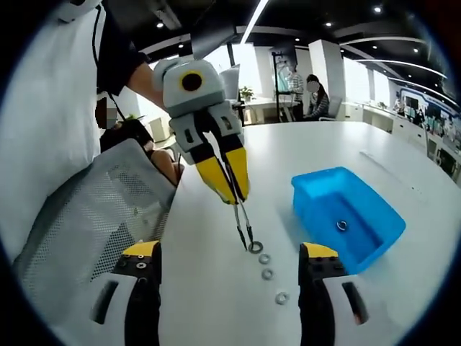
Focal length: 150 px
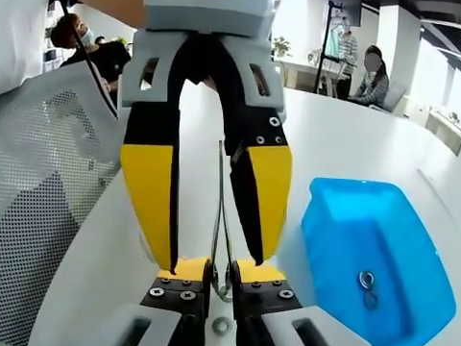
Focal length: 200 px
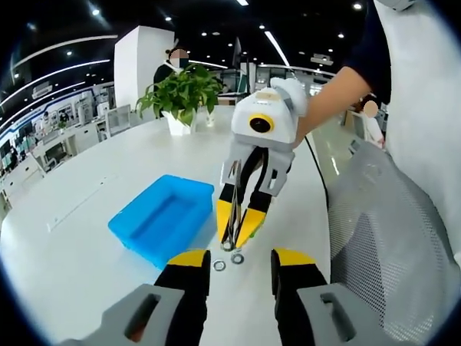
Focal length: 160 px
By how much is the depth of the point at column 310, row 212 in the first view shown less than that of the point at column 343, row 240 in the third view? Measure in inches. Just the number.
1.8
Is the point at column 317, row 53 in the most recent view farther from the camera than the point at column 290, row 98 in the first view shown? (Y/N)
Y.
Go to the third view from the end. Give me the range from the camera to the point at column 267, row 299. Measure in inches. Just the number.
4.7
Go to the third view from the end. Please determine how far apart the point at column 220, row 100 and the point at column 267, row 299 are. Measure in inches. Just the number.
9.5
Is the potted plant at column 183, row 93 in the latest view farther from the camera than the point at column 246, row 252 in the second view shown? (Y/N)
Y.
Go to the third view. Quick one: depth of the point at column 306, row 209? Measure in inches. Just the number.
11.8
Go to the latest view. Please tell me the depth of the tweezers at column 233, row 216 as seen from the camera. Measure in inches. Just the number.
6.9
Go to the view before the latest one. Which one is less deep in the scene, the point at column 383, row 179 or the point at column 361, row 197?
point at column 361, row 197
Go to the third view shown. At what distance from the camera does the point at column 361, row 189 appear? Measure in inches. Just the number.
9.5
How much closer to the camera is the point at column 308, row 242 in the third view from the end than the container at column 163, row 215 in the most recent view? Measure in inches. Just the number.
4.5
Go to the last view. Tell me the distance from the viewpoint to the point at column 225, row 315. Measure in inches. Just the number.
5.4
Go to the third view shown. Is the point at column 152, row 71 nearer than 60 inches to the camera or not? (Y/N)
N.
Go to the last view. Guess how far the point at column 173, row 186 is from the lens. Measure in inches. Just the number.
12.7
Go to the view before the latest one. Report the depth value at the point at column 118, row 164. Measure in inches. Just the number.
10.3
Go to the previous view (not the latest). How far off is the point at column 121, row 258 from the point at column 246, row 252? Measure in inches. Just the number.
4.3
